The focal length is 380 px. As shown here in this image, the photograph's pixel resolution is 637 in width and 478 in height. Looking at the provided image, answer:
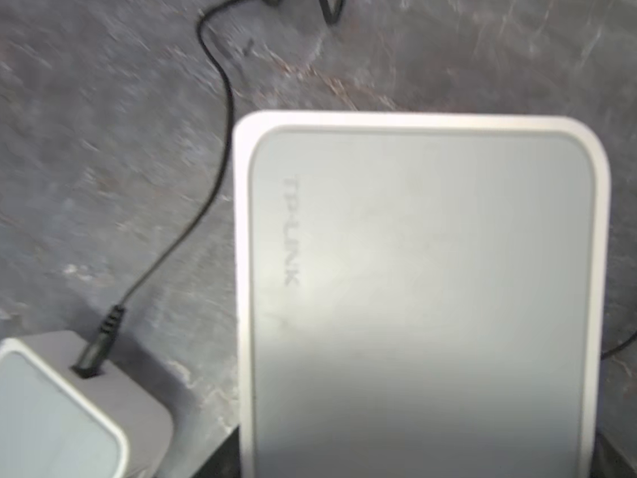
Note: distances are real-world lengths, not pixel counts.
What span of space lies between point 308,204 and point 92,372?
0.144 metres

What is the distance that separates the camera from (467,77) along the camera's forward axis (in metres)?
0.144

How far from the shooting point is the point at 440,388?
2.79 inches

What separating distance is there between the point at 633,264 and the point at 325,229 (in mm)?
120

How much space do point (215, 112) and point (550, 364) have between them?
0.546 feet

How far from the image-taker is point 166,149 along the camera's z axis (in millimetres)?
192

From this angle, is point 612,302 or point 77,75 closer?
point 612,302

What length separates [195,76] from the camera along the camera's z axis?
0.191 m

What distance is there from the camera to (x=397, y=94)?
0.154m

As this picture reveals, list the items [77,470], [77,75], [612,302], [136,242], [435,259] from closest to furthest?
[435,259]
[612,302]
[77,470]
[136,242]
[77,75]

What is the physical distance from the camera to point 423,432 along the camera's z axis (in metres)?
0.073

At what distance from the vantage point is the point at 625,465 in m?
0.067

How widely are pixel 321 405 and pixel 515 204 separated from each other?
2.02 inches

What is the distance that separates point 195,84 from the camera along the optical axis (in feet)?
0.624

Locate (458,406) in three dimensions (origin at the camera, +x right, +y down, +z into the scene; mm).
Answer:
(27, 30, 70)

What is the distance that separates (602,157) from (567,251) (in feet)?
0.057

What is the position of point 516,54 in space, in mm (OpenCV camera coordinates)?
(80, -70, 137)

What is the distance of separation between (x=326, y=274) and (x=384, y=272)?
0.011 metres

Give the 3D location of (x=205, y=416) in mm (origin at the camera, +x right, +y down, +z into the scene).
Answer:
(-42, 66, 173)

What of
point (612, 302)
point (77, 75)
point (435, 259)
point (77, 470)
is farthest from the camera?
point (77, 75)

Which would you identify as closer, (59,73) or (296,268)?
(296,268)

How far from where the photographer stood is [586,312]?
63mm

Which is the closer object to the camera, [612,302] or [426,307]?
[426,307]
